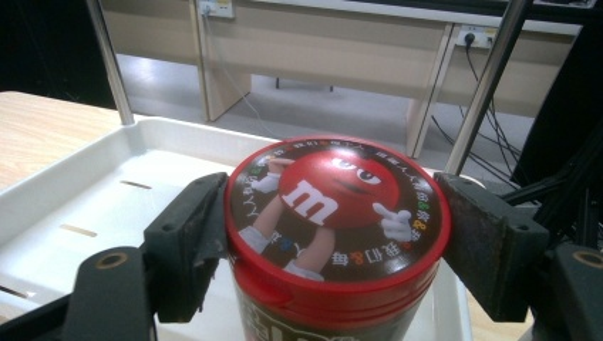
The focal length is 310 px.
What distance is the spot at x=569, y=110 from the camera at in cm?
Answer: 97.4 cm from the camera.
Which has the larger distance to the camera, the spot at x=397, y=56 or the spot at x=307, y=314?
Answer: The more distant is the spot at x=397, y=56.
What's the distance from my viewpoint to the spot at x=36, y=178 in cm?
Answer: Somewhere near 23.6 cm.
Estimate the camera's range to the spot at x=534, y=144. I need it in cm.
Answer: Depth: 107.8 cm.
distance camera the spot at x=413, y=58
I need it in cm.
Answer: Maybe 133.4 cm.
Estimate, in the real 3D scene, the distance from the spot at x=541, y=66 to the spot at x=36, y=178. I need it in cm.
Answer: The distance is about 157.3 cm.
